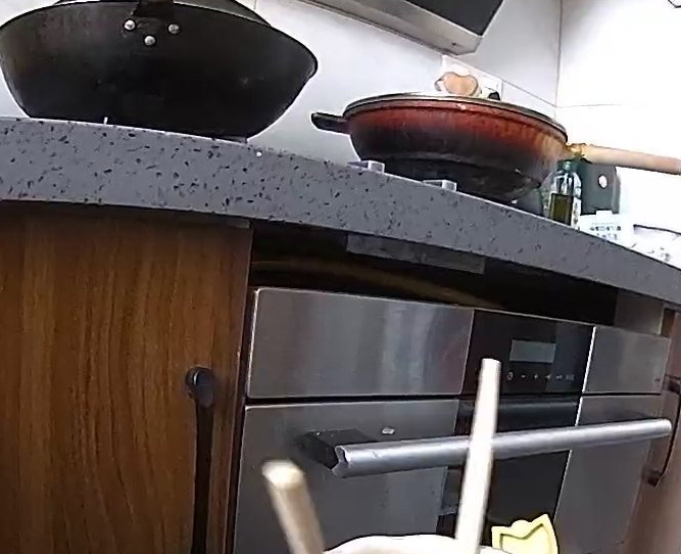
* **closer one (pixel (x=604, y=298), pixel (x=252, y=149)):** pixel (x=252, y=149)
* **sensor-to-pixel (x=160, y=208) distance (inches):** 13
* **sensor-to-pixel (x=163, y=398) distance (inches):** 15
